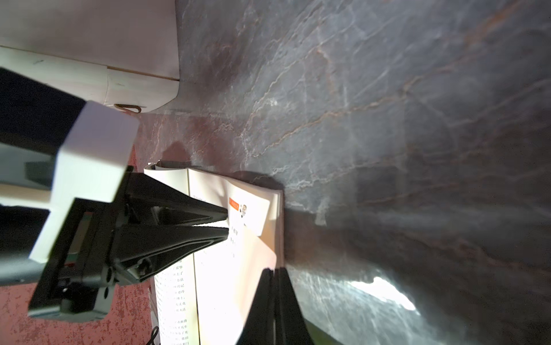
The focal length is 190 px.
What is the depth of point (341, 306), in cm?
11.3
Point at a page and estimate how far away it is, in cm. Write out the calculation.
Position in the image: (175, 281)
Edge pixels: (156, 302), (196, 299)
Span in the image = √((196 - 156)² + (302 - 299)²) = 40 px
Physical span ≈ 6.2 cm
Depth = focal length × physical span / span in the image = 190 × 6.2 / 40 = 29.4 cm
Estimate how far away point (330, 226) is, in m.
0.113
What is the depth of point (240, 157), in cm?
17.5
